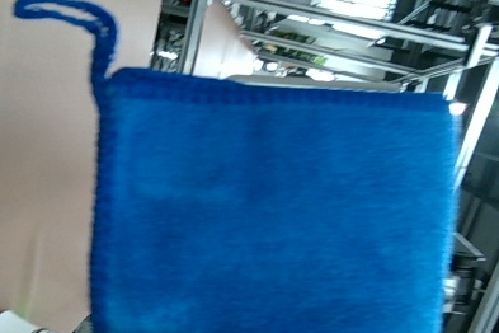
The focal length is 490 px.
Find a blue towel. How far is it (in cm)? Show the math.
Position in the image: (272, 233)
Edge pixels: (92, 257), (452, 200)
Apparent size = sqrt((452 - 92)^2 + (257 - 200)^2) = 364 px
Physical size ≈ 12.9 cm
Distance from the camera = focal length * physical size / apparent size = 490 * 12.9 / 364 = 17.4 cm
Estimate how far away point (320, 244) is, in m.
0.167
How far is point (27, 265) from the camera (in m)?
1.054
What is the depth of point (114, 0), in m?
1.125
